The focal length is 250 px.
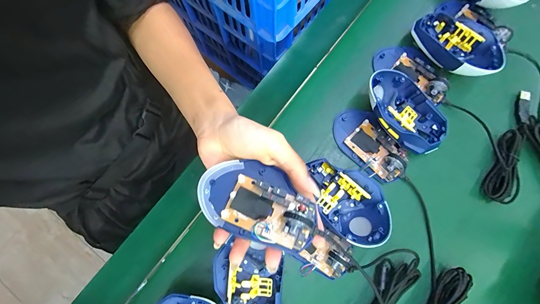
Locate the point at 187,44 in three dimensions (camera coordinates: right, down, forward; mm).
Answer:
(-102, -134, 317)

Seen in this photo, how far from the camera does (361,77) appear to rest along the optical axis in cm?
37.9

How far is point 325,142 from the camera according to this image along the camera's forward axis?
13.83 inches

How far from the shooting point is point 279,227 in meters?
0.23

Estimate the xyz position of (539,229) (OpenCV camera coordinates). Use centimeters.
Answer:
(34.5, 9.9, 32.6)

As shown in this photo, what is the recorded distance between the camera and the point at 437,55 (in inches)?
13.61

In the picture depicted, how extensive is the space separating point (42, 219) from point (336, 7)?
1273 mm

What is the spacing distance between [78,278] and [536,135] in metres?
1.33

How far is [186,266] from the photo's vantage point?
1.061 feet

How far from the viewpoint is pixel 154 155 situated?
0.38m

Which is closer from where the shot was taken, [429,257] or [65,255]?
[429,257]

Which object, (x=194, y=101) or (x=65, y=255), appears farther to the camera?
(x=65, y=255)

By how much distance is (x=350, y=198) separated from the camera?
0.32 meters

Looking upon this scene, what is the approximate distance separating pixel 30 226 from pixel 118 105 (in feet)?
3.54

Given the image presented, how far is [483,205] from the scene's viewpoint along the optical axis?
0.38m

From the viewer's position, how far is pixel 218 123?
0.26 meters

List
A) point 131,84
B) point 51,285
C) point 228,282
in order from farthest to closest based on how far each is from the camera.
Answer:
1. point 51,285
2. point 131,84
3. point 228,282

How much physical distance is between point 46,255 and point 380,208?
50.18 inches

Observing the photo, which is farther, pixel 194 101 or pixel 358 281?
pixel 358 281

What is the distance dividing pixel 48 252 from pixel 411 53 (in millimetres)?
1363

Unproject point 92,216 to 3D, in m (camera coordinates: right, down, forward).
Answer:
(-0.250, 0.091, 0.360)

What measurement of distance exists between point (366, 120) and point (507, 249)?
0.871 feet

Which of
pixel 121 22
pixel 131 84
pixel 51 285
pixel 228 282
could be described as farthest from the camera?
pixel 51 285
